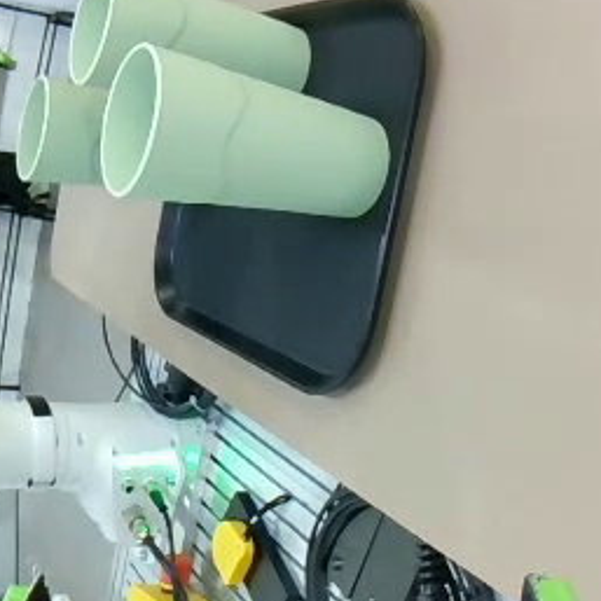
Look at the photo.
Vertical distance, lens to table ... 31.9 centimeters.
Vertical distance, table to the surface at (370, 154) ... 1.8 centimeters.
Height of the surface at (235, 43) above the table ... 6.3 centimeters.
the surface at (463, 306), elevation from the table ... 0.0 centimeters.
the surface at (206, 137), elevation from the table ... 13.1 centimeters.
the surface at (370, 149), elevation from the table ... 1.8 centimeters.
